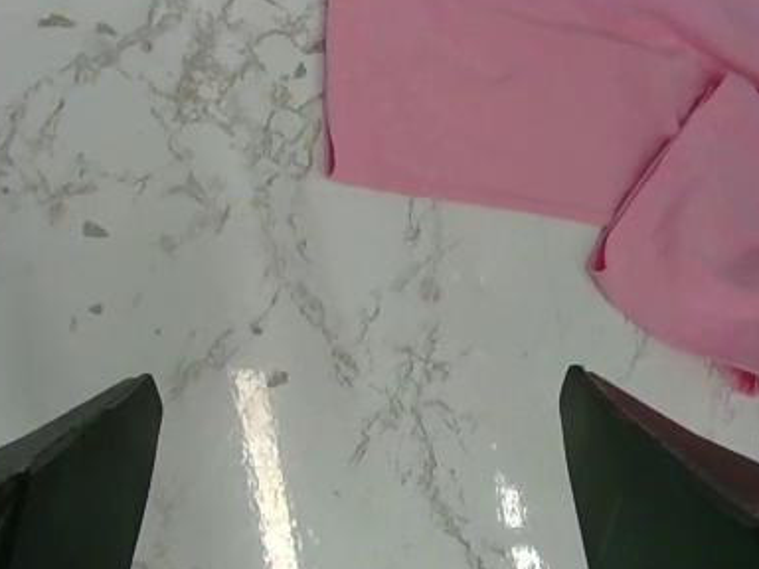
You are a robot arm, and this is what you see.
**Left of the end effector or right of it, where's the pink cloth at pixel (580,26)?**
right

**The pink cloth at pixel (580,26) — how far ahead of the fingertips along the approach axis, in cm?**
33.7 cm

